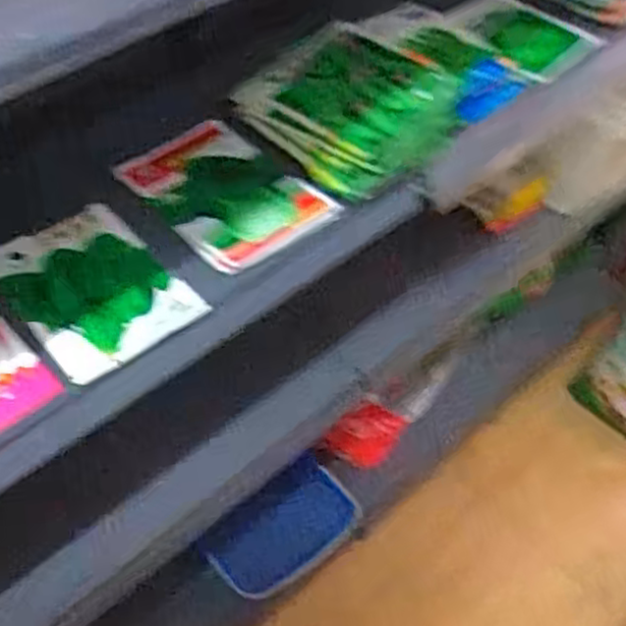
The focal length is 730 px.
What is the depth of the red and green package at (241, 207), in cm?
72.2
